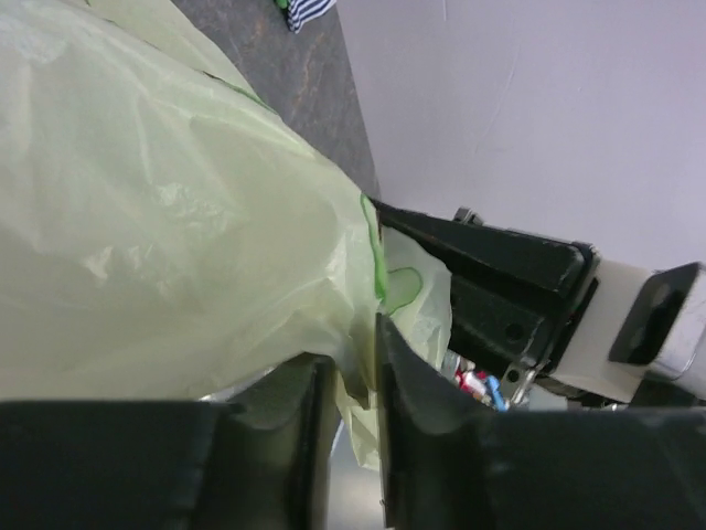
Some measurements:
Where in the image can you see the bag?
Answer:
x=166, y=221
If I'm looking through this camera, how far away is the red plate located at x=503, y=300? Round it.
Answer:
No red plate in this image
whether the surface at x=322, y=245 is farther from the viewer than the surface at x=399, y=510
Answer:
Yep
